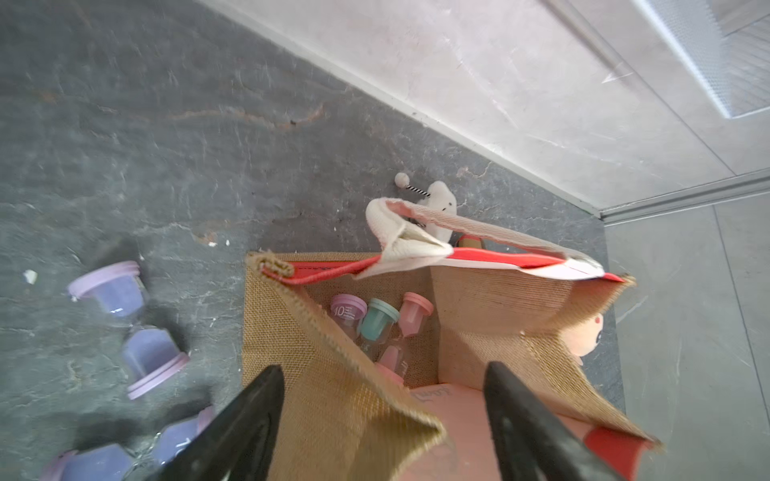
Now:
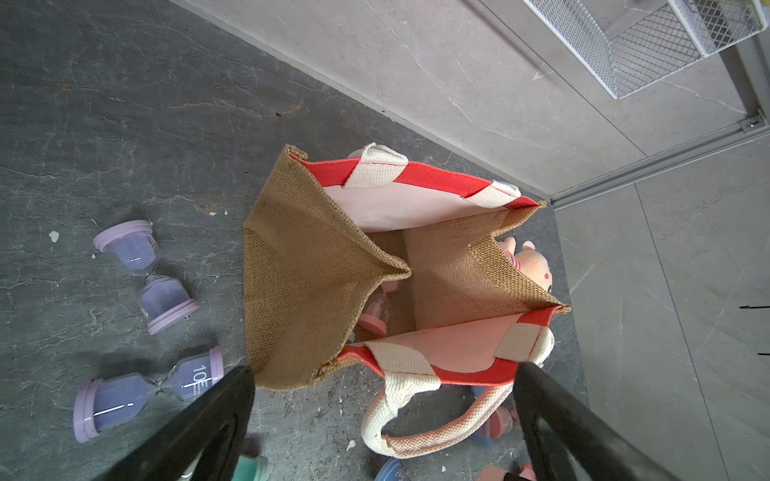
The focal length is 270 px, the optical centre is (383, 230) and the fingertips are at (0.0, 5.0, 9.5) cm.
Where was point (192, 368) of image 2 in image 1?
[176, 441]
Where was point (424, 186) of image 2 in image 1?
[470, 259]
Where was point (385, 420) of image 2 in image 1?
out of view
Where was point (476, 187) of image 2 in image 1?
[540, 262]
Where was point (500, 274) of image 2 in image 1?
[564, 382]
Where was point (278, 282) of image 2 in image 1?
[279, 336]
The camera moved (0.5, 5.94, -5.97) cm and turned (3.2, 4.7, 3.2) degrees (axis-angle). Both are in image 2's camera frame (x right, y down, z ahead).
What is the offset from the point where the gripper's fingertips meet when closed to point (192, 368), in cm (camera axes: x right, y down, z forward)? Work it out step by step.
Match in image 1: (176, 441)
Lens distortion: small
Without the rotation = (176, 441) rotated by (-3.2, -4.7, -3.2) degrees = (141, 497)
Shift in y = 497 - 368 = 129 px
Pixels from centre = 497 - 230 = 267 px
Depth = (focal length · move down - pixels from centre · move ahead) / shift = (270 · 5.94 - 267 · (-5.97)) / 129 = (1603.8 - (-1593.99)) / 129 = 3197.79 / 129 = 24.8 cm
Right of the camera ≈ -17.7 cm
Down from the camera ≈ 11.9 cm
From the fingertips = (right, down, depth) - fingertips = (-17.7, 11.9, 24.8) - (0.0, 5.0, 9.5) = (-17.7, 6.9, 15.3) cm
Between the fingers? no
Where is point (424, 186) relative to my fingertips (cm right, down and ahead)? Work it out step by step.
Match in image 1: (470, 259)
Lens distortion: small
Without the rotation = (470, 259) rotated by (-3.2, -4.7, -3.2) degrees = (449, 269)
Shift in y = 269 - 186 = 83 px
Pixels from centre = 269 - 230 = 39 px
Depth = (focal length · move down - pixels from centre · move ahead) / shift = (270 · 5.94 - 39 · (-5.97)) / 83 = (1603.8 - (-232.83)) / 83 = 1836.63 / 83 = 22.1 cm
Right of the camera ≈ 3.3 cm
Down from the camera ≈ -3.3 cm
From the fingertips = (right, down, depth) - fingertips = (3.3, -3.3, 22.1) - (0.0, 5.0, 9.5) = (3.3, -8.3, 12.6) cm
Between the fingers? no
